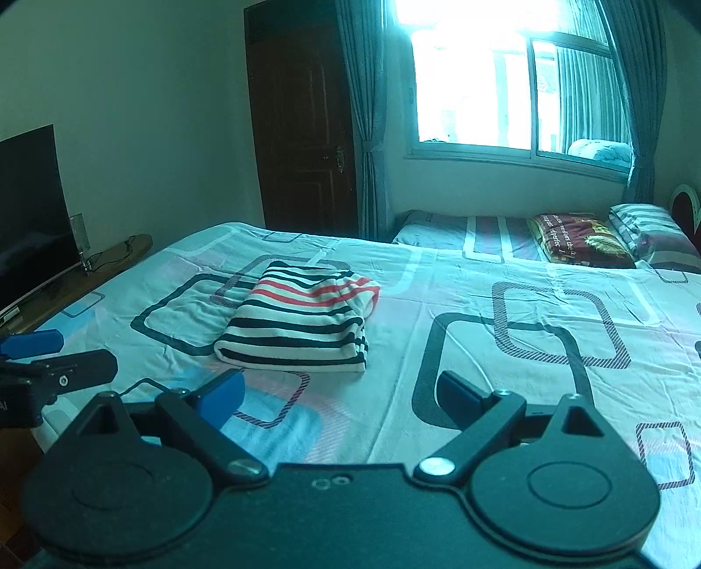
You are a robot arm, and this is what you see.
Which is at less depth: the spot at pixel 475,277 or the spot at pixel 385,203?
spot at pixel 475,277
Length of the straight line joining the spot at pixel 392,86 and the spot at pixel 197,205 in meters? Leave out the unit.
1.50
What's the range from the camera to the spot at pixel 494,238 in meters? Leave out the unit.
1.63
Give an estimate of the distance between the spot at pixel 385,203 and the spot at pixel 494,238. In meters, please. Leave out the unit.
0.74
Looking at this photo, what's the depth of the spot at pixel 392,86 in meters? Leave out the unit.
1.74
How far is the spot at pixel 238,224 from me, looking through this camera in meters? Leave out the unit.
1.01
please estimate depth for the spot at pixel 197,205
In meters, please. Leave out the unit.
1.94
